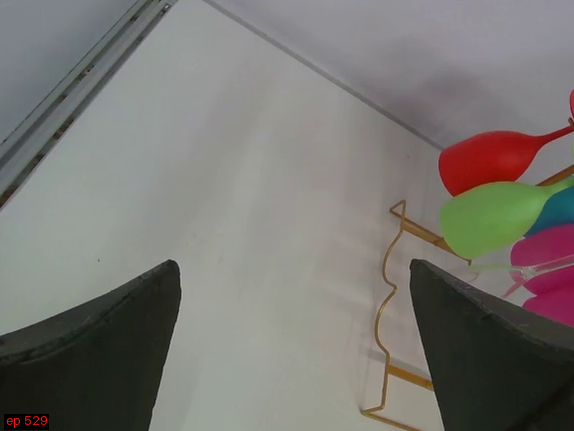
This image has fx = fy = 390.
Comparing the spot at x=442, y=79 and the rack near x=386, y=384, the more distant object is the spot at x=442, y=79.
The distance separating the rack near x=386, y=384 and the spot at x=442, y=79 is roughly 56 cm.
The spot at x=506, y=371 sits 8 cm from the camera.
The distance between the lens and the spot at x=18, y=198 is 45 cm.
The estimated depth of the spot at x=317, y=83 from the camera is 76 cm.
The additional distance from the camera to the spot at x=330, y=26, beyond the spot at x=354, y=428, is 21 cm.
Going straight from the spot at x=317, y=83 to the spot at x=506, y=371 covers 74 cm.
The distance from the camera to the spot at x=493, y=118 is 78 cm.
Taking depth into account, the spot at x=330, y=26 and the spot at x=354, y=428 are 67 cm apart.
